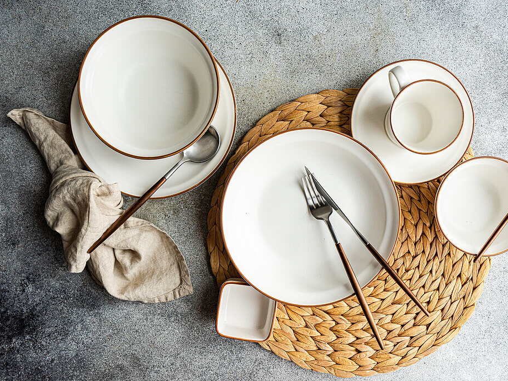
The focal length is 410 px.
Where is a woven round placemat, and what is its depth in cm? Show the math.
Pixel: (385, 297)
Edges: (268, 115), (418, 358)
Size in pixels = √((418 - 268)² + (358 - 115)²) = 286 px
True size ≈ 36.4 cm
Distance from the camera = focal length × true size / size in pixels = 410 × 36.4 / 286 = 52.2 cm
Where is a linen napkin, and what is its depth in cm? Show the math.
Pixel: (93, 213)
Edges: (12, 110), (164, 300)
Size in pixels = √((164 - 12)² + (300 - 110)²) = 243 px
True size ≈ 30.4 cm
Distance from the camera = focal length × true size / size in pixels = 410 × 30.4 / 243 = 51.3 cm
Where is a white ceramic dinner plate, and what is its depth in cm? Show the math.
Pixel: (289, 222)
Edges: (244, 278), (373, 154)
Size in pixels = √((373 - 244)² + (278 - 154)²) = 179 px
True size ≈ 21.4 cm
Distance from the camera = focal length × true size / size in pixels = 410 × 21.4 / 179 = 49.0 cm
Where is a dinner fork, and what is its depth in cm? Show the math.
Pixel: (324, 216)
Edges: (305, 176), (382, 348)
Size in pixels = √((382 - 305)² + (348 - 176)²) = 188 px
True size ≈ 22.4 cm
Distance from the camera = focal length × true size / size in pixels = 410 × 22.4 / 188 = 48.9 cm
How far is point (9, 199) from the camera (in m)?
0.533
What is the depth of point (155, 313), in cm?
54.5
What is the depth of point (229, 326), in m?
0.508
